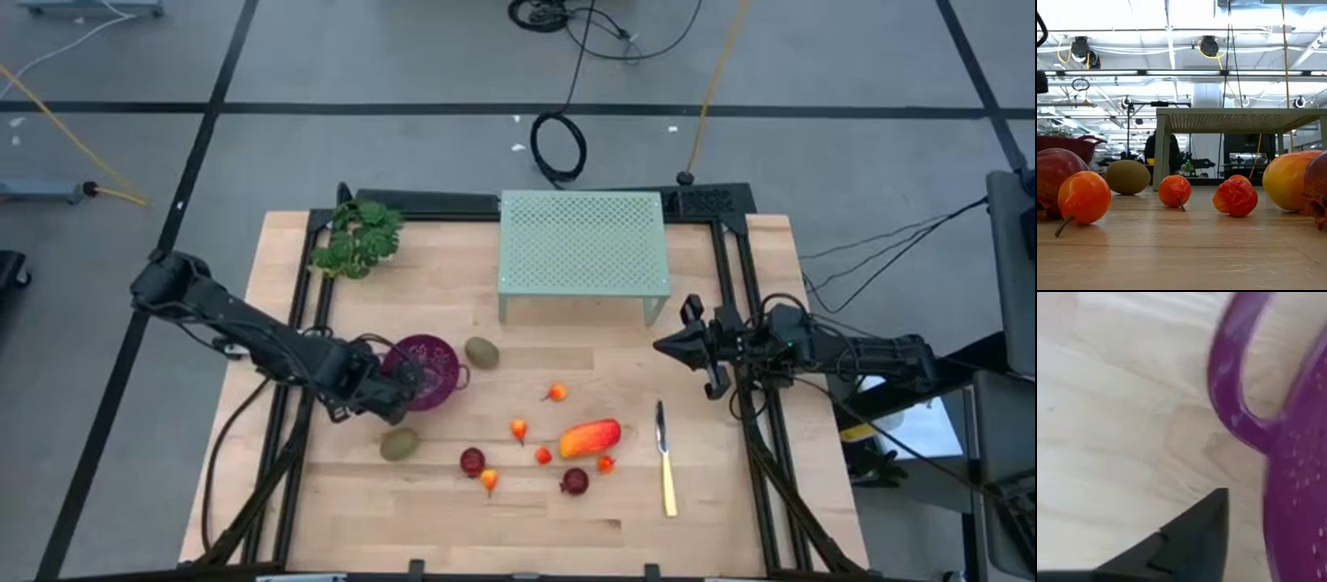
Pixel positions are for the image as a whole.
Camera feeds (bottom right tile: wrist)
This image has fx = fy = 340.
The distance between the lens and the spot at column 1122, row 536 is 169 mm.
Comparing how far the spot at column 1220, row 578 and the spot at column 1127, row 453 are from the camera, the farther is the spot at column 1127, row 453.
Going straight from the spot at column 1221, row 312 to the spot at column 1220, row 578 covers 105 mm.
